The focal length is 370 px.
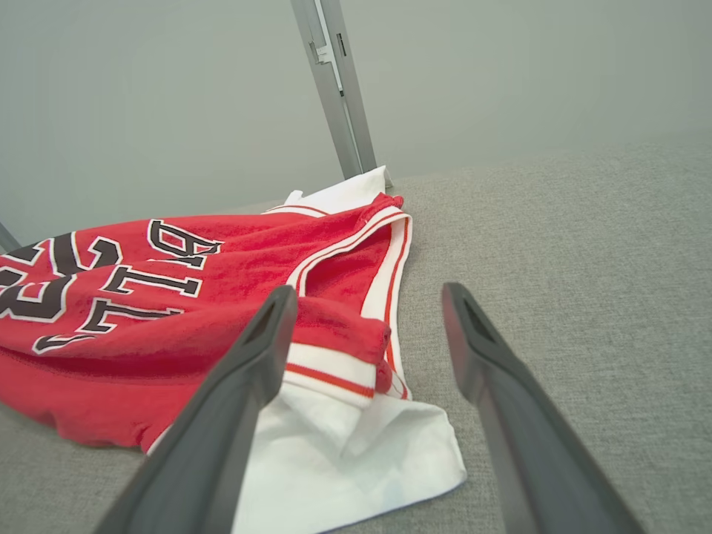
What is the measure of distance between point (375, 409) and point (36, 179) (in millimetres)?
1067

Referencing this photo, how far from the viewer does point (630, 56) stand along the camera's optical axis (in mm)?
560

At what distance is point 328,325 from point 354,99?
60.0 centimetres

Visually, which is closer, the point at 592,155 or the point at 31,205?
the point at 592,155

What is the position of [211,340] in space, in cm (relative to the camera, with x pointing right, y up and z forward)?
(-7.8, -3.9, 19.6)

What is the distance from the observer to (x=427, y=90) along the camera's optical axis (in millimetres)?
634

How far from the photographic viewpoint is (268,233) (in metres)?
0.293

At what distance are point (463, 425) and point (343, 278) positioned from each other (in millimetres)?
129

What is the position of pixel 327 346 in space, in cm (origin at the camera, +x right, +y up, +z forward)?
(-1.2, -3.3, 15.4)

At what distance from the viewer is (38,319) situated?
231 mm

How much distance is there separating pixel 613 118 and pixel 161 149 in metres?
0.858

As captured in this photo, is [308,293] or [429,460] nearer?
[429,460]

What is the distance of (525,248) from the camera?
0.251 metres

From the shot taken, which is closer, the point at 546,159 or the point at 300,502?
the point at 300,502

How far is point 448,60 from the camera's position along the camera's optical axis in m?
0.602

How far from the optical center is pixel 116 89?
69.0cm

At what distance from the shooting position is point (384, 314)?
0.747 ft
